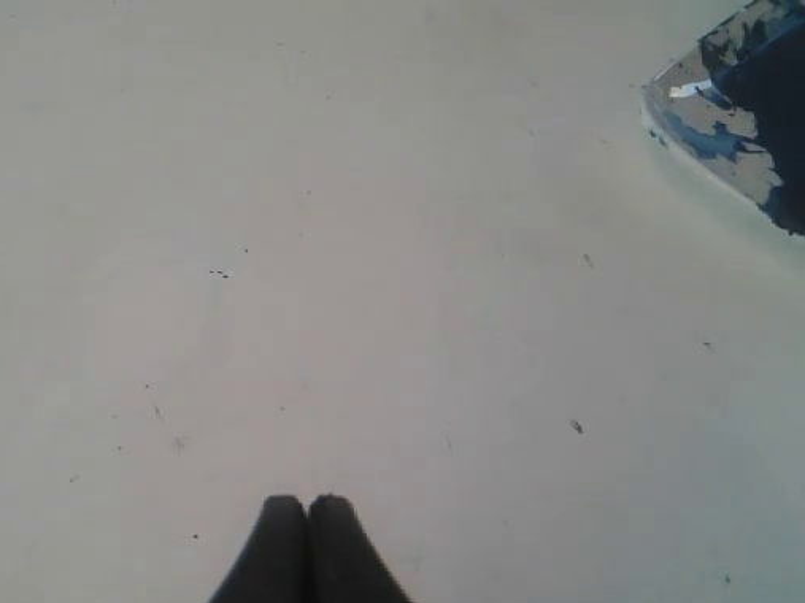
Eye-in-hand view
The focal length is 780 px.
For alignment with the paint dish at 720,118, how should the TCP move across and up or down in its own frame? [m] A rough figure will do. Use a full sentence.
The alignment correction needed for the paint dish at 720,118 in the tool frame is 0.17 metres to the right and 0.05 metres up.
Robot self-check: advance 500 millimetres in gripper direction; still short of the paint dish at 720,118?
No.
